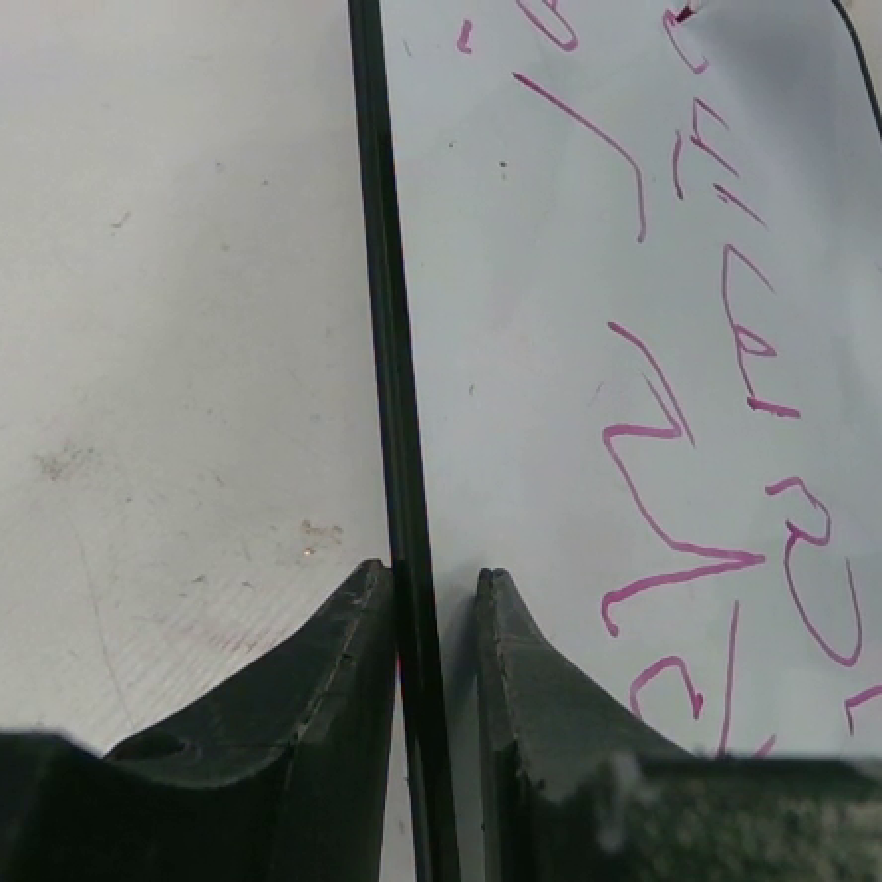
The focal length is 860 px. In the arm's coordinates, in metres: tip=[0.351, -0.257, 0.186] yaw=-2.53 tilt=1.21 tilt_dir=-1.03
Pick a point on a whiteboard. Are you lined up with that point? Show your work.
Whiteboard: pixel (700, 451)
Spot straight below the gripper: (434, 585)
Gap right in the picture ≈ 0.070 m
Gap up in the picture ≈ 0.044 m
Picture right, in the arm's axes = (cos(yaw), sin(yaw)) = (cos(-2.53), sin(-2.53)) = (-0.819, -0.574)
Picture up, in the arm's axes = (-sin(yaw), cos(yaw)) = (0.574, -0.819)
Move = gap right · picture right + gap up · picture up = 0.070 · (-0.819, -0.574) + 0.044 · (0.574, -0.819) = (-0.032, -0.076) m
Goal = tip + move = (0.351, -0.257) + (-0.032, -0.076) = (0.319, -0.333) m
Length of the move = √((-0.032)² + (-0.076)²) = 0.082 m
Lined up (within 0.02 m)? 0.082 ≥ 0.02, so no
